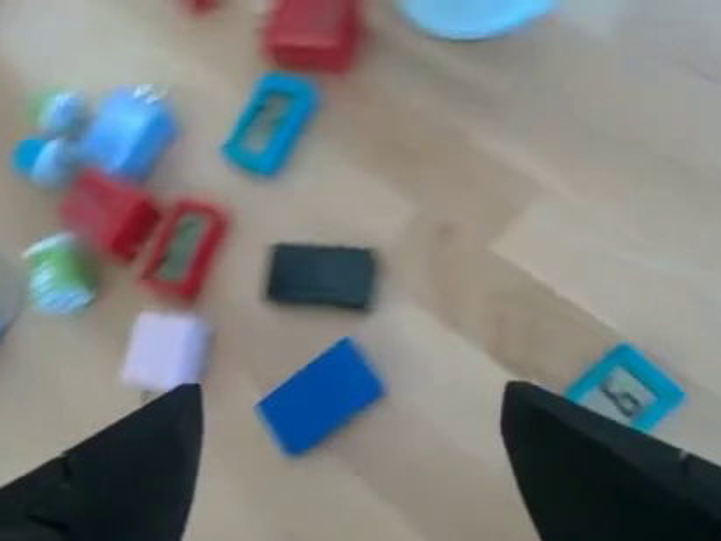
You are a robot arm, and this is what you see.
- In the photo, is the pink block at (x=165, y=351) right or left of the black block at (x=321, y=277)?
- Left.
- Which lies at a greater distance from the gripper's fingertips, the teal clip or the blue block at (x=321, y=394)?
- The teal clip.
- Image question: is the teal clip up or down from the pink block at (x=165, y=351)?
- Up.
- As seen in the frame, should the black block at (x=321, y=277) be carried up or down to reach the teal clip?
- Up.
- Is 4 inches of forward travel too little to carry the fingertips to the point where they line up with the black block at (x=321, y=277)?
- Yes.
